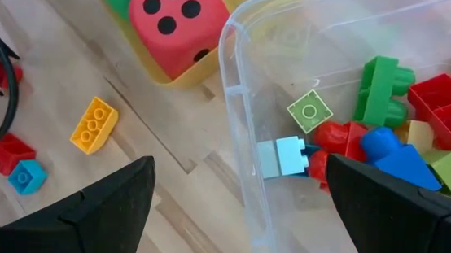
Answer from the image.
Holding the camera still, in which sideways direction must the blue block at (28,176) be moved to be centred in the image? Answer: Right
Relative to the red block at (10,150), is the lime green block at (310,112) up or down in the image? Answer: Up
Which way must the lime green block at (310,112) move to reach the red block at (10,150), left or right? Answer: Left
In this photo, which way must the blue block at (28,176) travel vertically to reach the lime green block at (310,112): up or down? Answer: Up
